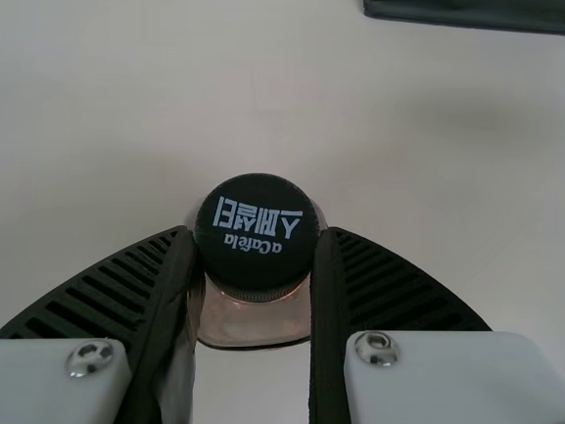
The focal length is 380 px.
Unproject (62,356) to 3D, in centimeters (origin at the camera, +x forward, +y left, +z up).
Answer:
(6.8, 3.9, -2.6)

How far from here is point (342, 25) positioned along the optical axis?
40.2 cm

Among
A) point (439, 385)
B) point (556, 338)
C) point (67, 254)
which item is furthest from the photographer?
point (556, 338)

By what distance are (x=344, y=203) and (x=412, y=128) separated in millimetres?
112

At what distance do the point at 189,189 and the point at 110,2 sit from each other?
0.212 metres

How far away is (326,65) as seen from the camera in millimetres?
381

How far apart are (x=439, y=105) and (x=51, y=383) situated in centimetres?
40.5

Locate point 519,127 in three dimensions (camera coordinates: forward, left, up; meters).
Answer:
(0.396, -0.249, 0.089)

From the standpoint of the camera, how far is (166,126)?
0.331 metres

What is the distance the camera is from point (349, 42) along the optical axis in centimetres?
39.6

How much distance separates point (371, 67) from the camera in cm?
39.0

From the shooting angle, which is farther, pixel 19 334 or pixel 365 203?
pixel 365 203

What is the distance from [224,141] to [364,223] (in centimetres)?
14.2

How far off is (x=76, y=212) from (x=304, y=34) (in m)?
0.275

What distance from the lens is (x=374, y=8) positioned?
40.6 cm

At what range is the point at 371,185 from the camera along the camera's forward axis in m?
0.344

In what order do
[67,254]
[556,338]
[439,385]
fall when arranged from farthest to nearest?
[556,338], [67,254], [439,385]

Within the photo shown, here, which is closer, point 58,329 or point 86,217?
point 58,329

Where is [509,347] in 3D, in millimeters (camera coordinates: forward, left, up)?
(70, -42, -25)

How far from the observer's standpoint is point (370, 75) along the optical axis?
386 millimetres

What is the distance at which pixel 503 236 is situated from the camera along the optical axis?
0.349 m

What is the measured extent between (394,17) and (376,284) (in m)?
0.409
